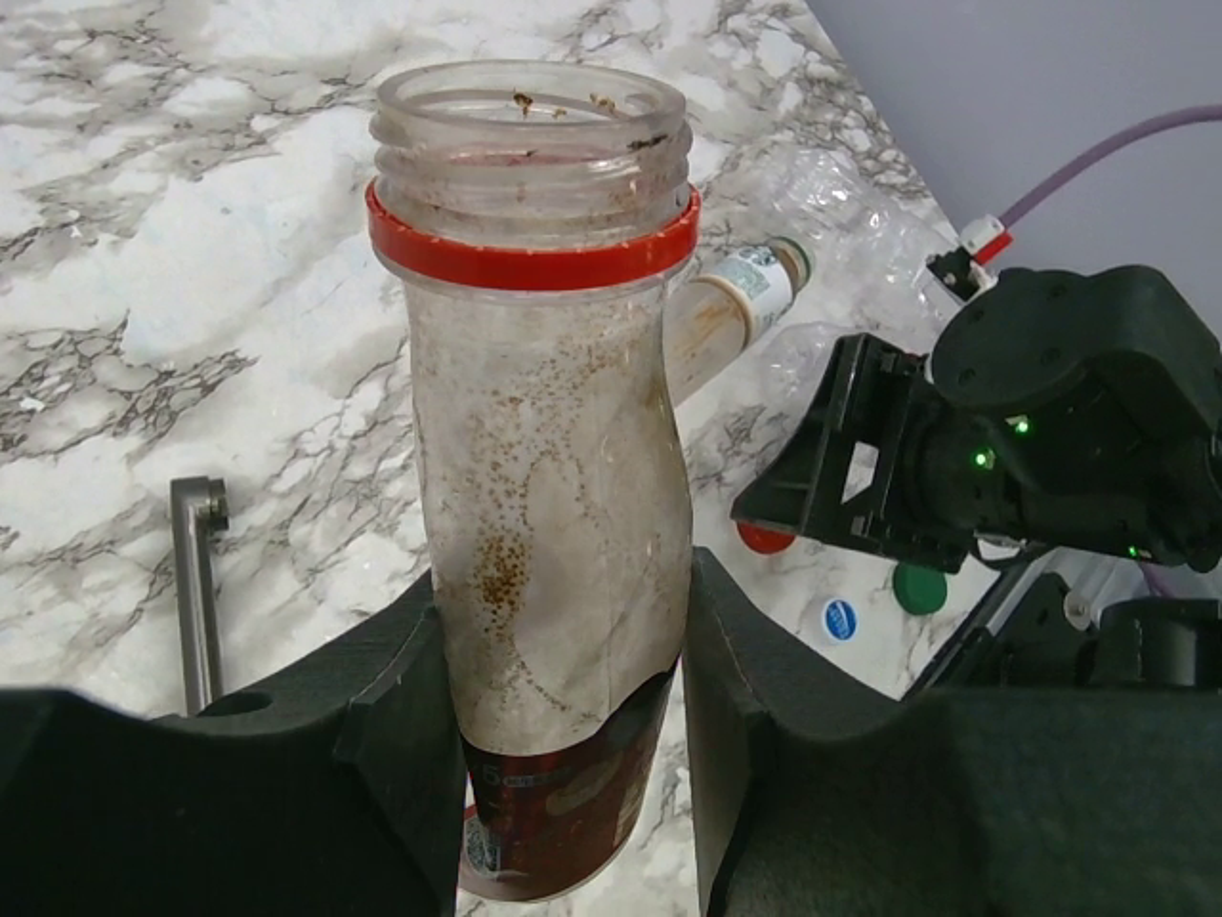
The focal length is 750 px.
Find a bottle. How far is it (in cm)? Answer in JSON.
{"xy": [531, 199], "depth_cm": 7.7}
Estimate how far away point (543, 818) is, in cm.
12.5
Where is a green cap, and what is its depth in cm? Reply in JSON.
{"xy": [919, 587], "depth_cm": 50.8}
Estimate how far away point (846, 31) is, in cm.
66.5
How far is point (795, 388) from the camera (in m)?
0.52
